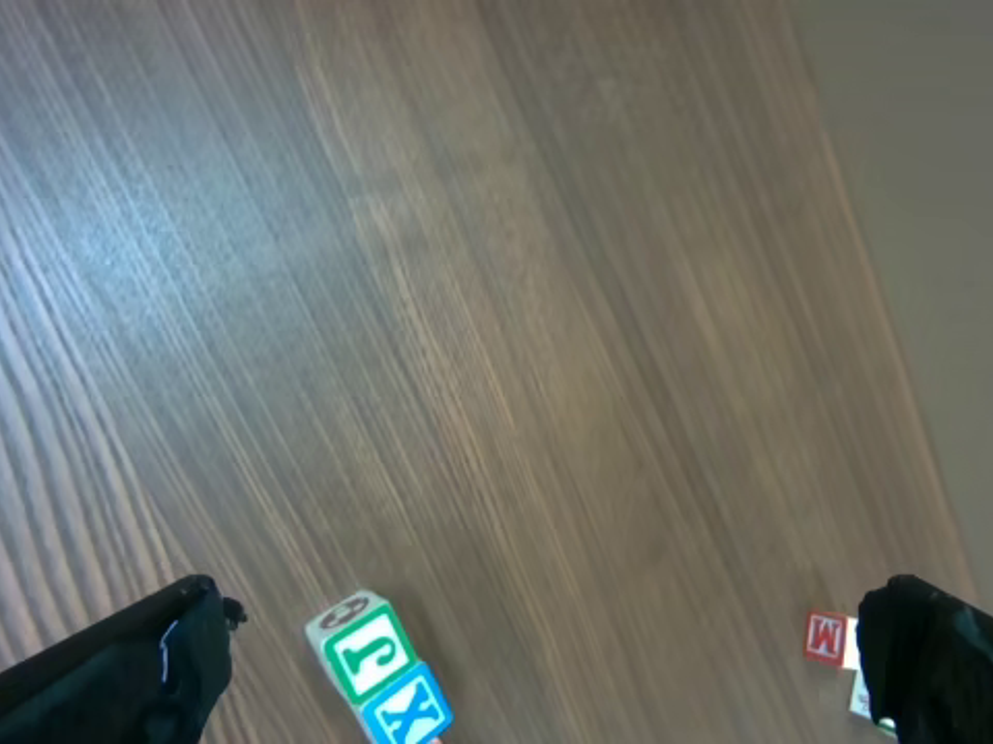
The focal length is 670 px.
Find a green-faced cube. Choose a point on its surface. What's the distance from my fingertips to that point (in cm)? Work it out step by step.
Where the fingertips would meet: pixel (548, 611), depth ~ 9.5 cm
Green-faced cube: pixel (354, 633), depth ~ 25.7 cm
Ahead = object depth - fingertip depth = 25.7 - 9.5 = 16.2 cm
Right of the fingertips ~ -7.6 cm
Down from the fingertips ~ 6.6 cm
Distance = sqrt(ahead**2 + right**2 + down**2) = sqrt(16.2**2 + (-7.6)**2 + 6.6**2) = 19.1 cm
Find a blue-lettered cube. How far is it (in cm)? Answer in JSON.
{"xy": [410, 695], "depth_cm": 26.6}
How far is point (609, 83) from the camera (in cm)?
39.6
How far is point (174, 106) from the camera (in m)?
0.27
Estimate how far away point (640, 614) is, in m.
0.37
